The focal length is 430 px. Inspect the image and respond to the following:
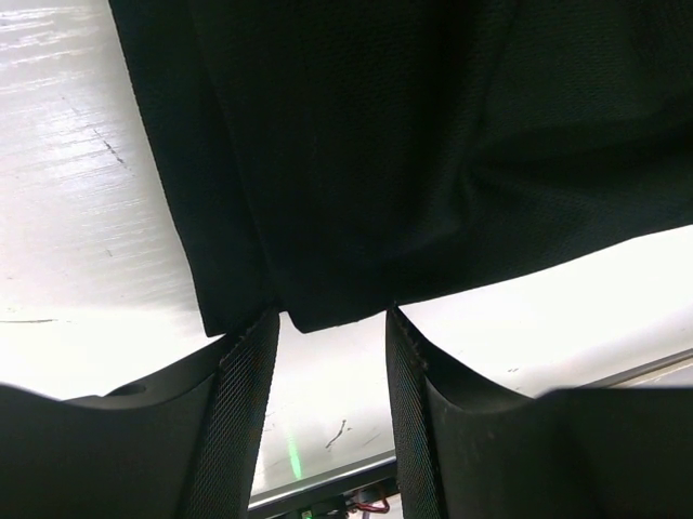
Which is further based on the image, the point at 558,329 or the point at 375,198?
the point at 558,329

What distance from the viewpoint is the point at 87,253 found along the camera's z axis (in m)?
0.120

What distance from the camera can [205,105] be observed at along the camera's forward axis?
97 mm

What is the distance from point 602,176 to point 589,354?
0.219 m

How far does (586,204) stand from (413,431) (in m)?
0.099

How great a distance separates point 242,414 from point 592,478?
0.264ft

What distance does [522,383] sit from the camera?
311 millimetres

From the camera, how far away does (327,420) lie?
25.4cm

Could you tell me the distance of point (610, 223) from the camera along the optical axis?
0.465 ft

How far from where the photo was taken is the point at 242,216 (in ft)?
0.402

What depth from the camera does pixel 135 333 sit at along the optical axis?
151mm

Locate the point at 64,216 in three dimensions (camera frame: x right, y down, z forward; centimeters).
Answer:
(-7.4, -1.2, 11.0)

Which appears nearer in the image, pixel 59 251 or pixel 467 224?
pixel 59 251

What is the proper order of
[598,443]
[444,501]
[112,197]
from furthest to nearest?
[112,197] > [444,501] > [598,443]

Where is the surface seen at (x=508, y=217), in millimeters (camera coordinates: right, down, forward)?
(53, -15, 138)

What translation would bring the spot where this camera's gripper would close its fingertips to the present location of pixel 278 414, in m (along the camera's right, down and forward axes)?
(-0.031, 0.066, 0.081)

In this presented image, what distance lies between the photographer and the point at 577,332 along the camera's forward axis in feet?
0.886

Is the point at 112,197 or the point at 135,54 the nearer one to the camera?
the point at 135,54

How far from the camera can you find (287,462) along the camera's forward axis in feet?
0.947

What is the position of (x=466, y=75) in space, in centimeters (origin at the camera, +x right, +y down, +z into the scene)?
(2.7, -4.3, 9.7)

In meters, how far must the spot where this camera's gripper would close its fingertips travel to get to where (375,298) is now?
0.018

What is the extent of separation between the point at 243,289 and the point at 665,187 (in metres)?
0.145

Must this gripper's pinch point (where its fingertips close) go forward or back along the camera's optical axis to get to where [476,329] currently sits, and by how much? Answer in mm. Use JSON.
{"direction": "forward", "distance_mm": 75}

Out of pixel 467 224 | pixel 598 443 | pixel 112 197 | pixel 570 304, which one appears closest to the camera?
pixel 598 443

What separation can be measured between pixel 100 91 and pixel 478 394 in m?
0.099

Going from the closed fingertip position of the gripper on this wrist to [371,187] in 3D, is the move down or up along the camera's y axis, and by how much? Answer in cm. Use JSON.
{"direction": "up", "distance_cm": 3.8}

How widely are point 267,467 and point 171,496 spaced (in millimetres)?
244
